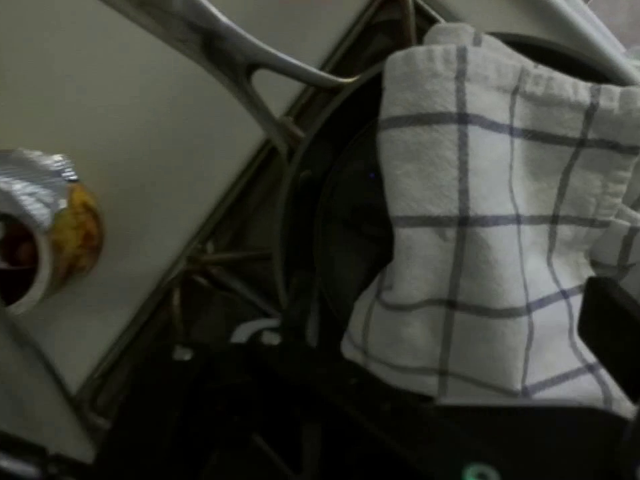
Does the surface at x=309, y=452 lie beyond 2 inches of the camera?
Yes
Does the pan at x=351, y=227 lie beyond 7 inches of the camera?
Yes
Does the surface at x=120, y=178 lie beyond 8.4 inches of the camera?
Yes
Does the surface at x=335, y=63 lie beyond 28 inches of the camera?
No
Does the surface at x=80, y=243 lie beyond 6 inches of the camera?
Yes
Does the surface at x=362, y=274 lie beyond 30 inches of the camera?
No
